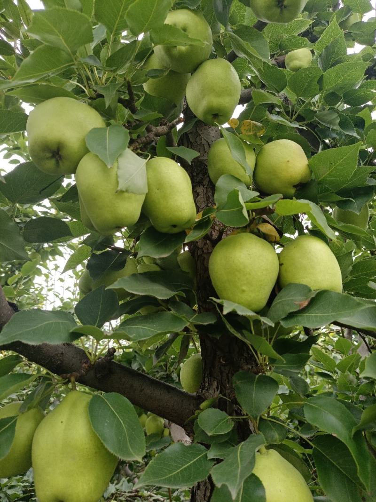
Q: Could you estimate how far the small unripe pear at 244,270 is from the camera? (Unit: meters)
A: ~0.723m
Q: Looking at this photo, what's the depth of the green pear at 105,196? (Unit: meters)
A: ~0.704m
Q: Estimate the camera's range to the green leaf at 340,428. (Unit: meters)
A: ~0.705m
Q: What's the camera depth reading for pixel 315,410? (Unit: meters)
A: ~0.732m
